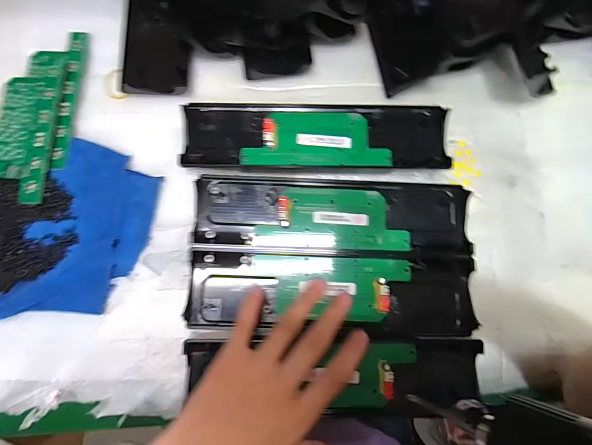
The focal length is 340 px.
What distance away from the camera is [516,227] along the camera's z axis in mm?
323

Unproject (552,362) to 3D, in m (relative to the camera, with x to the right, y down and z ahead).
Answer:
(0.229, 0.125, 0.303)

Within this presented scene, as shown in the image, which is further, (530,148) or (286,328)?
(530,148)

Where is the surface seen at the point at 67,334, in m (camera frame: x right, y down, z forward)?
(-0.196, 0.097, 0.292)

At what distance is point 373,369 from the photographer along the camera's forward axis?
0.29 metres

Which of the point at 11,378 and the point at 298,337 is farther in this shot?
the point at 11,378

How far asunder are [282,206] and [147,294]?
14.2 cm

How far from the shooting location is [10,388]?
0.937ft

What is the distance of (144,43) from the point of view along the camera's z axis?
32.9cm

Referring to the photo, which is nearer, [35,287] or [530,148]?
[35,287]

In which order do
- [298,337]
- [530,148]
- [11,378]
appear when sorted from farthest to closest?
1. [530,148]
2. [11,378]
3. [298,337]

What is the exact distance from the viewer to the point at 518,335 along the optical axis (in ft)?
1.01

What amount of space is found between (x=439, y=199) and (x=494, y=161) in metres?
0.07

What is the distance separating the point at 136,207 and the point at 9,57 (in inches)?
8.32

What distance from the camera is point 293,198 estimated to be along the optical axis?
0.31 m

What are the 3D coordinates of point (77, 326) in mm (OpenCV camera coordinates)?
(-189, 90, 293)

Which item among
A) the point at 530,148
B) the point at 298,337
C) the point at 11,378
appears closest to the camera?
the point at 298,337

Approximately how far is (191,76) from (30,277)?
0.23 meters

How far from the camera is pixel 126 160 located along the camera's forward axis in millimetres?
319

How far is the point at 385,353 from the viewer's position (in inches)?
11.62

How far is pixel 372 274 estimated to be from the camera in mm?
303

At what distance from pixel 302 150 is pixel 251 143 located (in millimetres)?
48

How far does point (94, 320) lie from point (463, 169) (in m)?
0.37
